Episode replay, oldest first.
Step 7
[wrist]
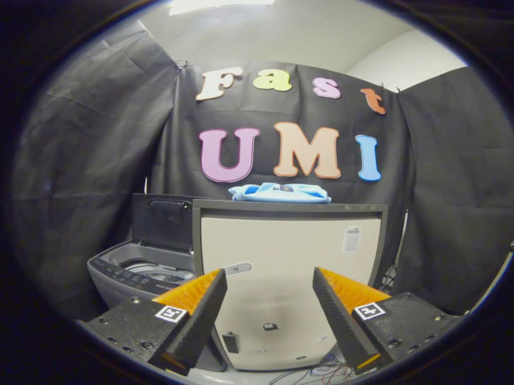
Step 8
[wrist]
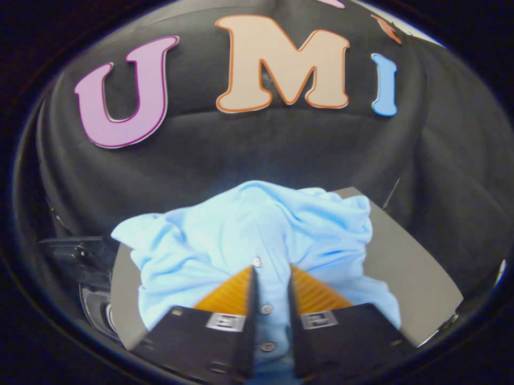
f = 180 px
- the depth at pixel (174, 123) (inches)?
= 13.0
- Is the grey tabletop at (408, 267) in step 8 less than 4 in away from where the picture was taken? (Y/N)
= N
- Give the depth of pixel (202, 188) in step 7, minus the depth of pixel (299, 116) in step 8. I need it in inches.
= 16.3
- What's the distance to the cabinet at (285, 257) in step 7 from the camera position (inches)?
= 11.2
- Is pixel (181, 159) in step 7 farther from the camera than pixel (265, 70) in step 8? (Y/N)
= Y
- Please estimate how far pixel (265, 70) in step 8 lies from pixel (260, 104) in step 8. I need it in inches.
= 3.7
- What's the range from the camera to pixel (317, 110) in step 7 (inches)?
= 32.5
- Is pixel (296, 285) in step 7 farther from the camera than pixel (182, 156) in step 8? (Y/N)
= N
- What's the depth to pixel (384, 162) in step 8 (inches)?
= 22.3
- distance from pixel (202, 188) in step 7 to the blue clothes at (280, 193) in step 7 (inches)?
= 22.6
